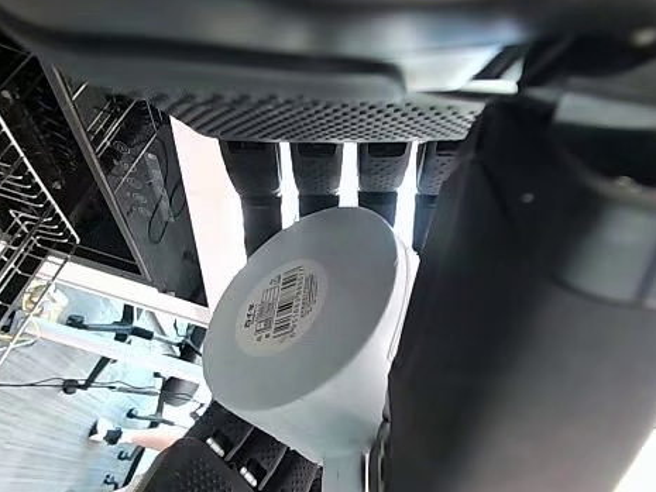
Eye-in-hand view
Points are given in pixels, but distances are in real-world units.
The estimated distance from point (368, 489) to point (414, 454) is 5 cm.
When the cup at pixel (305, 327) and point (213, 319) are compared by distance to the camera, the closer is the cup at pixel (305, 327).
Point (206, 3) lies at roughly 4 cm from the camera.
